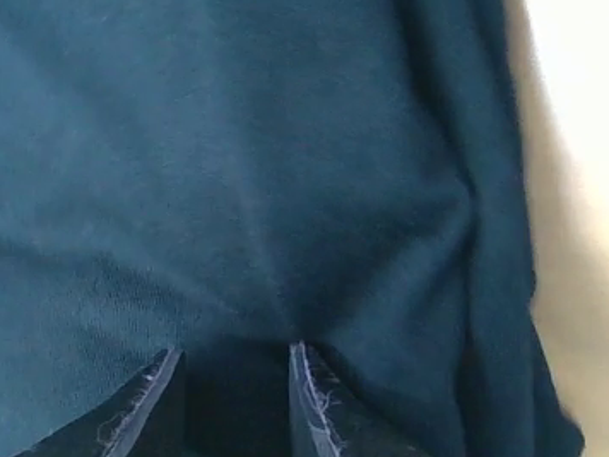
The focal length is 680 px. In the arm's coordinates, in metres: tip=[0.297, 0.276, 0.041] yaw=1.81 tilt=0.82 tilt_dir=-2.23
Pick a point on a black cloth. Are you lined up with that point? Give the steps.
Black cloth: pixel (88, 115)
Where the gripper would land if lowered vertically: (236, 362)
Error right in the picture ≈ -0.042 m
Error up in the picture ≈ 0.053 m
Picture right, in the arm's axes = (cos(yaw), sin(yaw)) = (cos(1.81), sin(1.81)) = (-0.237, 0.972)
Picture up, in the arm's axes = (-sin(yaw), cos(yaw)) = (-0.972, -0.237)
Move = error right · picture right + error up · picture up = -0.042 · (-0.237, 0.972) + 0.053 · (-0.972, -0.237) = (-0.042, -0.053) m
Target = tip + move = (0.297, 0.276) + (-0.042, -0.053) = (0.255, 0.223) m
Length of the move = √((-0.042)² + (-0.053)²) = 0.068 m
Lined up (within 0.02 m)? 0.068 ≥ 0.02, so no
